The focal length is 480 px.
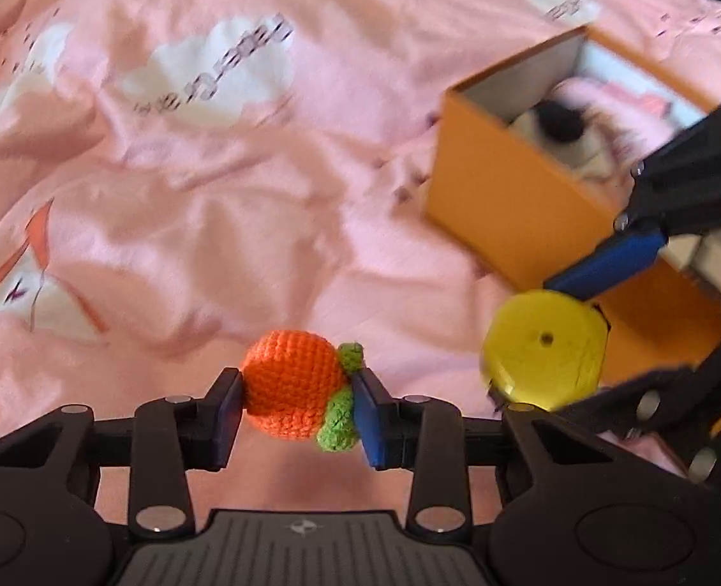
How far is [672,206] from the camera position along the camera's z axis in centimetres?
14.2

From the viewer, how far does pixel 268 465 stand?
0.24m

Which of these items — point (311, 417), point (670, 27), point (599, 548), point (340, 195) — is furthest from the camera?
point (670, 27)

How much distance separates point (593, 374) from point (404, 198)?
0.22 meters

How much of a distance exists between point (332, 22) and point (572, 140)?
25.6 centimetres

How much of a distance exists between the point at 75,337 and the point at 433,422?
222 millimetres

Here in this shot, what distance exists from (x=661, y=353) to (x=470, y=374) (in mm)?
116

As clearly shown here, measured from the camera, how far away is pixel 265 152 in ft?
1.21

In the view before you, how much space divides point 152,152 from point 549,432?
1.196 ft

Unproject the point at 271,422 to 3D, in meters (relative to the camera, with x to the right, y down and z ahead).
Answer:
(-0.027, 0.041, 0.145)

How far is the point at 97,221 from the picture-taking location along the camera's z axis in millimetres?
284

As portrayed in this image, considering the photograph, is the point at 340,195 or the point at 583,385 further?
the point at 340,195

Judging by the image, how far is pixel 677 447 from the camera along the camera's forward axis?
0.10 metres

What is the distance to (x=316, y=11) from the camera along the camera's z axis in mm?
408

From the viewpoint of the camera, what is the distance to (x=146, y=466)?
72 mm

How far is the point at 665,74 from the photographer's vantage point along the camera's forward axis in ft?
1.02

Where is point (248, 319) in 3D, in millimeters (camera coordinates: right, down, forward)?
(-68, 16, 283)

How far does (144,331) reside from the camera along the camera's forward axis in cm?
26.1

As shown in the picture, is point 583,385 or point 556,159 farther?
point 556,159

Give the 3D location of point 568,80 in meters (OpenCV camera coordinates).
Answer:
(0.183, -0.176, 0.352)

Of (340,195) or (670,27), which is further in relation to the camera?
(670,27)

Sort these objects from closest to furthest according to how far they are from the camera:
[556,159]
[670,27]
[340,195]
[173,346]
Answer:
[173,346] < [556,159] < [340,195] < [670,27]

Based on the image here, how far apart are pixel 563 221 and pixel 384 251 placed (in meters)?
0.12
